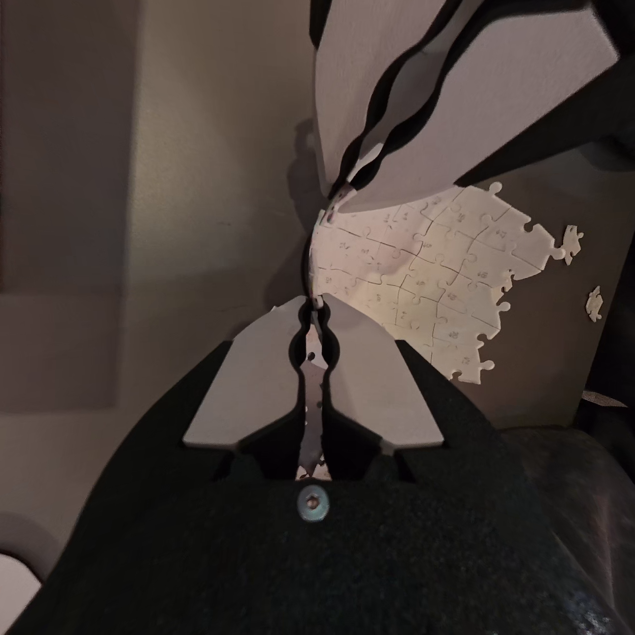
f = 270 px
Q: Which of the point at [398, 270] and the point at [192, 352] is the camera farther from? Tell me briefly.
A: The point at [398, 270].
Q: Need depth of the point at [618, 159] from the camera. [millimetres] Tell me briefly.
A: The camera is 280 mm from the point at [618, 159].
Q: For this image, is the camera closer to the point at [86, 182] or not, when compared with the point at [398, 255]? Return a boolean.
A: true
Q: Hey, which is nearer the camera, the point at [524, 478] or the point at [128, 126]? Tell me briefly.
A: Should be the point at [524, 478].
